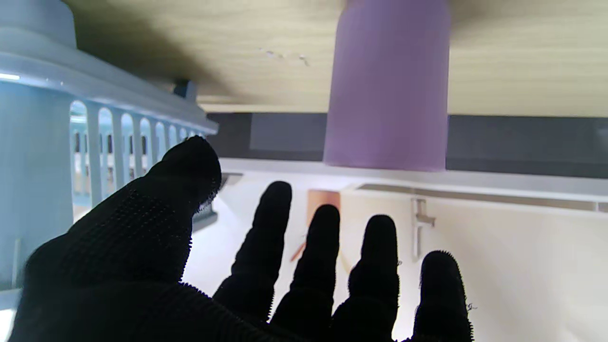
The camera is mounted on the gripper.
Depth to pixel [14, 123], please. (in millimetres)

149 mm.

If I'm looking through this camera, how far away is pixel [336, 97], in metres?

0.149 m.

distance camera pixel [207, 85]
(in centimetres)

35.6 cm.

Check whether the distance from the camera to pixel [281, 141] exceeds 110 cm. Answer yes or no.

No.

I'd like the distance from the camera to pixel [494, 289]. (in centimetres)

41.6 cm.

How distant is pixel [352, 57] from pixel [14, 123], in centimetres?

19.8 cm.

